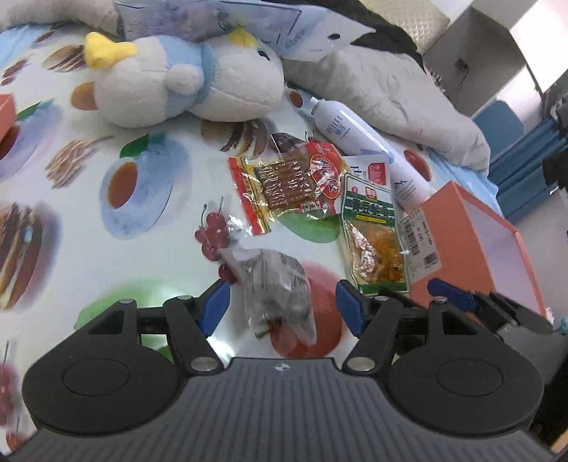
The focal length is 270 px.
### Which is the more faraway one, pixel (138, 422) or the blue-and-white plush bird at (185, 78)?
Farther: the blue-and-white plush bird at (185, 78)

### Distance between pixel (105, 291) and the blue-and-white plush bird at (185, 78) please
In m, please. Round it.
Looks like 0.19 m.

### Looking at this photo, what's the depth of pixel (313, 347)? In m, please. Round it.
About 0.22 m.

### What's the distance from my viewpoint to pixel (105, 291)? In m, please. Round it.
Maybe 0.16 m.

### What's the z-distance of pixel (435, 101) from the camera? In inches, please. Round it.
Somewhere near 24 in.

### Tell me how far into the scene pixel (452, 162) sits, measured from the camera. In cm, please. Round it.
About 66 cm from the camera.

